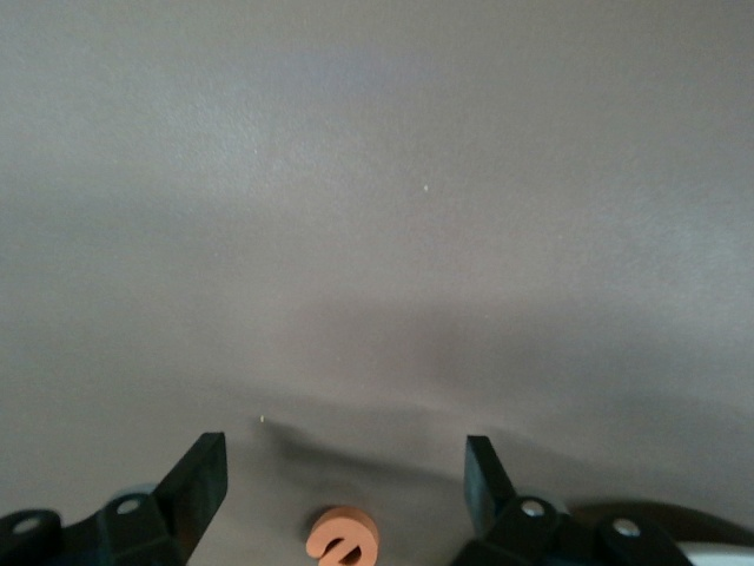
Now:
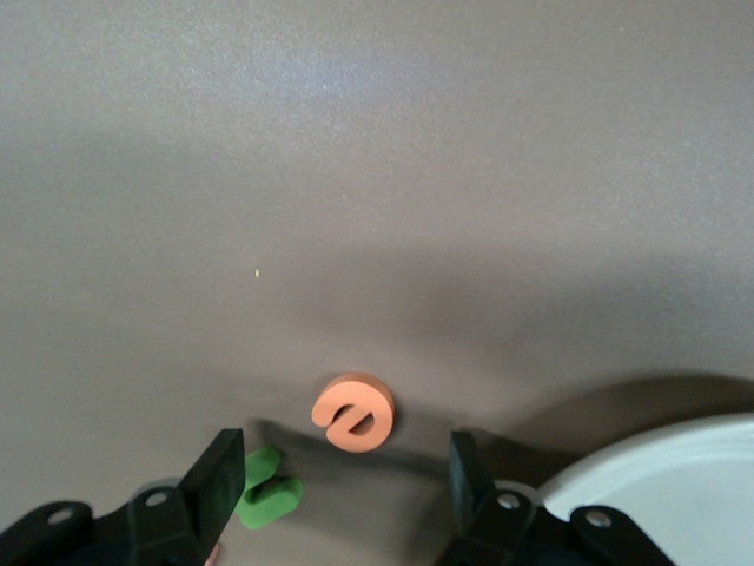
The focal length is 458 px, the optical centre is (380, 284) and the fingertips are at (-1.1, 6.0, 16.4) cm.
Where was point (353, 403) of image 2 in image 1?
[342, 536]
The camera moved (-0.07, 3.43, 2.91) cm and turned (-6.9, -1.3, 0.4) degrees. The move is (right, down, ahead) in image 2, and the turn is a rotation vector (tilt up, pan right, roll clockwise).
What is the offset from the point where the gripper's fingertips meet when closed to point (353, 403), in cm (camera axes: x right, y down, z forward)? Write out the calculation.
Match in image 1: (342, 536)
Lens distortion: small
Corrected for the turn = (342, 536) rotated by (6.9, 1.3, -0.4) degrees = (356, 468)
Shift in y = 468 - 403 = 65 px
Pixels from centre = 468 - 284 = 184 px
Depth = (focal length × move down - pixels from centre × move ahead) / shift = (458 × 3.43 - 184 × 2.91) / 65 = (1570.94 - 535.44) / 65 = 1035.5 / 65 = 15.9 cm
Right of the camera = (x - centre x) × depth / focal length = (353 - 380) × 15.9 / 458 = -0.9 cm
Down from the camera = (y - centre y) × depth / focal length = (403 - 284) × 15.9 / 458 = 4.1 cm
Offset = (right, down, depth) - fingertips = (-0.9, 4.1, 15.9) - (-1.1, 6.0, 16.4) = (0.2, -1.9, -0.5) cm
Would closing now pinch that exact spot? no
